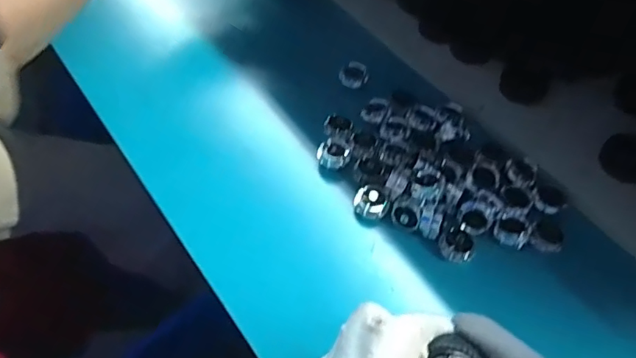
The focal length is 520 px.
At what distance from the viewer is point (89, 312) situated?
34.74 inches

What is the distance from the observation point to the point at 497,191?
0.38 meters

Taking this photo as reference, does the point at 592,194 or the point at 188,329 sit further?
the point at 188,329

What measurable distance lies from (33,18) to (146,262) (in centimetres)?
57.5

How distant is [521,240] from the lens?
36.5 cm

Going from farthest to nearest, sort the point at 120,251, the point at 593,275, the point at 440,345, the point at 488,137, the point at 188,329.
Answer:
1. the point at 120,251
2. the point at 188,329
3. the point at 488,137
4. the point at 593,275
5. the point at 440,345

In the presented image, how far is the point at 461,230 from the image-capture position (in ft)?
1.21

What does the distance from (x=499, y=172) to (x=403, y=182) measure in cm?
7.6

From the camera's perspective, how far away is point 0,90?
1.331 ft

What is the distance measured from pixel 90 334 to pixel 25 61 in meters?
0.61

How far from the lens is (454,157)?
0.41 meters

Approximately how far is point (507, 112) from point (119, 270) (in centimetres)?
70.4

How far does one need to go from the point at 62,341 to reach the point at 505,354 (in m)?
0.82

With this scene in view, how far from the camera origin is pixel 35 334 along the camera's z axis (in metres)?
0.84

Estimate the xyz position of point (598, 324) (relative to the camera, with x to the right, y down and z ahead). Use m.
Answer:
(0.206, 0.107, 0.384)

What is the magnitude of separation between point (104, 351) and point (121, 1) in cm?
61.7

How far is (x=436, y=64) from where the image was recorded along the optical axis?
0.47 meters

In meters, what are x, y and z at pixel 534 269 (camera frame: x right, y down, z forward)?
(0.156, 0.065, 0.377)

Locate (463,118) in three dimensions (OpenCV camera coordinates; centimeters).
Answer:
(11.9, -5.0, 42.8)

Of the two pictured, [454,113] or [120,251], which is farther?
[120,251]

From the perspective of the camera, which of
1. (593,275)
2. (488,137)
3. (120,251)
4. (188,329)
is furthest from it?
(120,251)

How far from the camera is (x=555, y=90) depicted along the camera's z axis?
0.43 metres

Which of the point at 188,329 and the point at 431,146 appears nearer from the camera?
the point at 431,146
